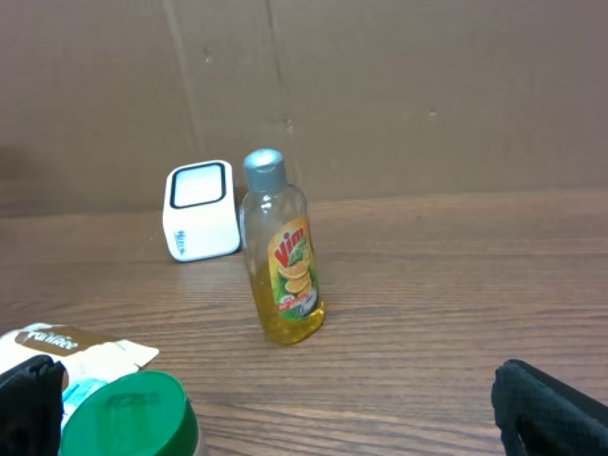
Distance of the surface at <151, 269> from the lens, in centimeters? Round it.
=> 53 cm
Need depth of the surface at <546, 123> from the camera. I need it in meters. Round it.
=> 0.53 m
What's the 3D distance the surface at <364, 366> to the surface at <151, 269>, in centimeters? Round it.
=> 31 cm
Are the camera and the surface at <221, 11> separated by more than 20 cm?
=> yep
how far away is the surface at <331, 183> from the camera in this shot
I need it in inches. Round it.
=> 25 in
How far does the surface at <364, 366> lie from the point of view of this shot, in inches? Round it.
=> 13 in
